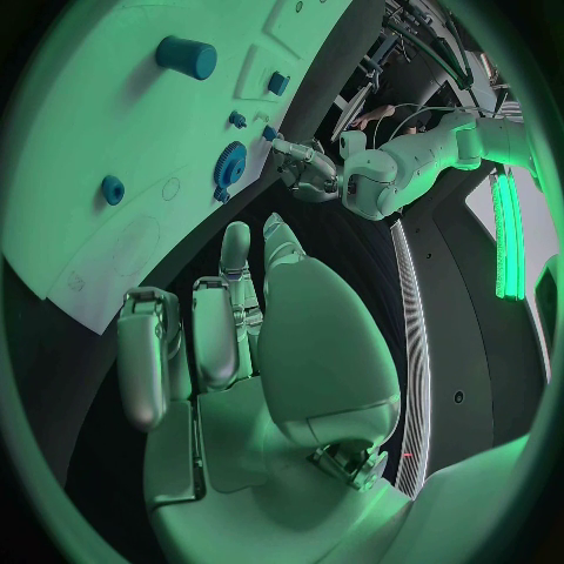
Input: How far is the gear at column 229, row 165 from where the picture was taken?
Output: ~19.1 centimeters
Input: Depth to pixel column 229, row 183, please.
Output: ~21.6 centimeters
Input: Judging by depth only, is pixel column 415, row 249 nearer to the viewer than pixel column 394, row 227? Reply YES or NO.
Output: YES
